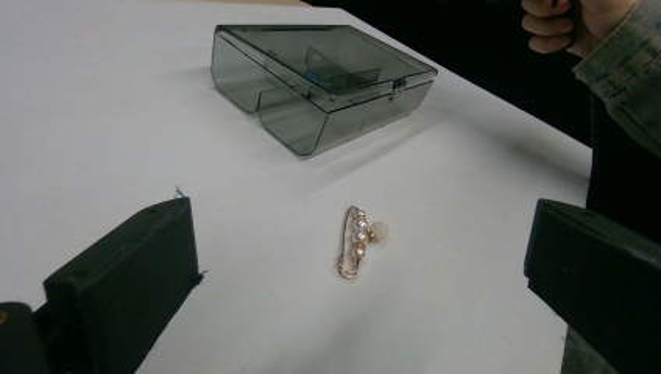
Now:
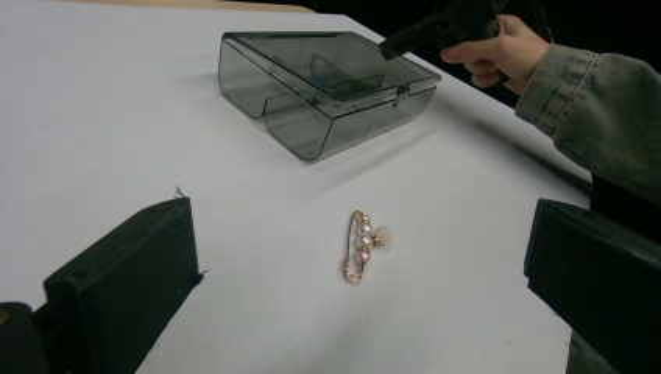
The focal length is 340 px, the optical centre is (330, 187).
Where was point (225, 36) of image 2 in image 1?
[218, 29]
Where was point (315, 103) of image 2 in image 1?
[310, 97]
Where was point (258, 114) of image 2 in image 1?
[252, 109]
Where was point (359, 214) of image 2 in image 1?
[354, 209]
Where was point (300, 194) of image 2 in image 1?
[295, 189]
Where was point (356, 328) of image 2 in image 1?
[351, 325]
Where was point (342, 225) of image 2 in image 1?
[337, 220]
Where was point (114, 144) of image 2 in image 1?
[105, 139]
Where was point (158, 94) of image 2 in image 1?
[150, 88]
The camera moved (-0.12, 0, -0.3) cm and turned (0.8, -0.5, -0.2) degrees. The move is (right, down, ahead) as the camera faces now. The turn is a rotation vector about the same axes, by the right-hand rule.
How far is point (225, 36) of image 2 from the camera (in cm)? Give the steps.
In image 1: (218, 29)
Lens distortion: small
Without the rotation = (218, 29) rotated by (-0.8, 0.5, 0.2) degrees = (223, 35)
Parallax in x = 223 - 225 = -2 px, too small to triangulate
Estimated depth ~ 26.5 cm
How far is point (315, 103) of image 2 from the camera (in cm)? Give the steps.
In image 1: (310, 97)
Lens distortion: small
Without the rotation = (310, 97) rotated by (-0.8, 0.5, 0.2) degrees = (313, 102)
Parallax in x = 313 - 315 = -2 px, too small to triangulate
Estimated depth ~ 23.4 cm
